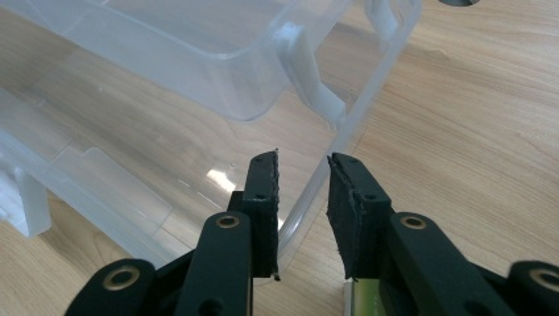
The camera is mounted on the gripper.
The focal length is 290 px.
Point [418, 158] sits deeper in the scene than point [222, 277], by 6 inches.
Along the camera's viewing axis, point [442, 78] is 10 inches out.
Measured from the camera, the closer of point [203, 138] and point [380, 265] is point [380, 265].
The camera sees point [106, 203] at a depth of 9 inches.
